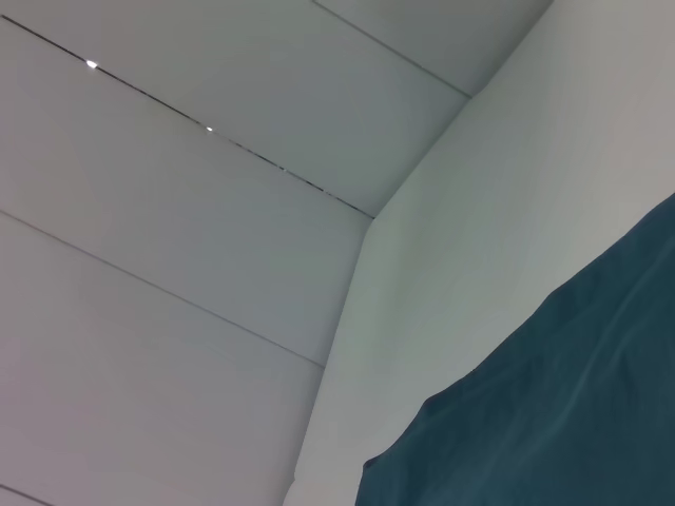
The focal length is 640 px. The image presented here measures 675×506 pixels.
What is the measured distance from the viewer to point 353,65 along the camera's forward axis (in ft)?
3.666

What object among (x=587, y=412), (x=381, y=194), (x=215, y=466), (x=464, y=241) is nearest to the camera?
(x=587, y=412)

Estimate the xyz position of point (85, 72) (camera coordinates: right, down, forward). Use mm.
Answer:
(-496, -353, 1243)

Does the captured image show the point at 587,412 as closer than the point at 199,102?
Yes

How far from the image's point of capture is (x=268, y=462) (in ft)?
3.365

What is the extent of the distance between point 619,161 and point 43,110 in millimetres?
1023

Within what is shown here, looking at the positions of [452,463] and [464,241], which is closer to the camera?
[452,463]

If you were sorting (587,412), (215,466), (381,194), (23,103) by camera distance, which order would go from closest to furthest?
1. (587,412)
2. (215,466)
3. (23,103)
4. (381,194)

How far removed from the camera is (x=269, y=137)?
1286mm

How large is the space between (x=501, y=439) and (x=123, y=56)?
1030mm

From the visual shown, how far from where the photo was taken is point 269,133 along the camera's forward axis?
127.6cm

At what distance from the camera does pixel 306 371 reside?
45.07 inches

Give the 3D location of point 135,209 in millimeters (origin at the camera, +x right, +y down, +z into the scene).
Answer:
(-378, -84, 1168)

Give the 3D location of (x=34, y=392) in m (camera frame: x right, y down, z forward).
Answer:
(-0.449, 0.200, 0.938)

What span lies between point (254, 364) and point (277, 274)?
19.4cm

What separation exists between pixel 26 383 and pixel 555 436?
78.4 centimetres

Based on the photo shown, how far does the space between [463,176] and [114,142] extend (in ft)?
2.206

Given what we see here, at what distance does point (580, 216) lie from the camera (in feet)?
1.858

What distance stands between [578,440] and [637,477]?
64mm

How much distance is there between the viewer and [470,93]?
1.097 meters

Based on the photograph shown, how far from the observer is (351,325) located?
1.124 meters

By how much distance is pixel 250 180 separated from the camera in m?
1.300

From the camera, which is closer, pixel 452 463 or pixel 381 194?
pixel 452 463
